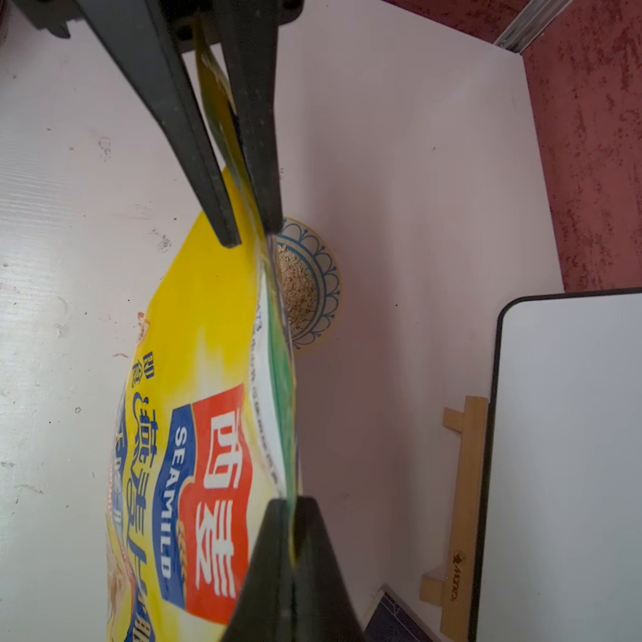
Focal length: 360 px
remaining fingertip advance to the bowl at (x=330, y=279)? Approximately 10.1 inches.
Give the along-axis distance from the fingertip plane to the small wooden stand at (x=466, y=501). Estimated 6.3 inches.
Where's the bowl relative to the claw, left or right? Hmm, right.
Relative to the gripper, how far over to the left or right is the small wooden stand? It's 6.3 inches to the right.
